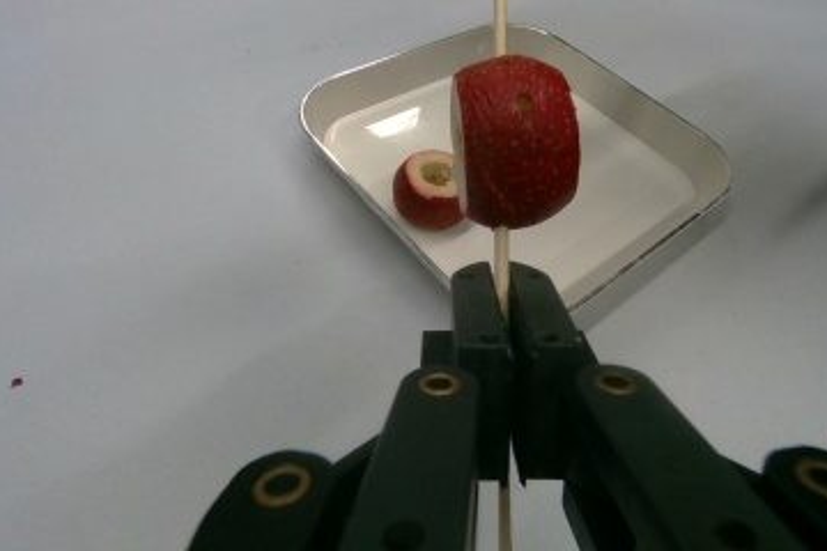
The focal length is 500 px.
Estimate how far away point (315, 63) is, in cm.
26.1
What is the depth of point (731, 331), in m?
0.188
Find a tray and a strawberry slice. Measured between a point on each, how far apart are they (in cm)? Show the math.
Tray: at (655, 175), depth ≈ 23.3 cm
Strawberry slice: at (513, 109), depth ≈ 7.5 cm
Offset across the image ≈ 9.1 cm
Depth offset = 23.3 - 7.5 = 15.8 cm
Distance = sqrt(offset across the image^2 + depth offset^2) = sqrt(9.1^2 + 15.8^2) = 18.2 cm
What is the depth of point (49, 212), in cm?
18.7
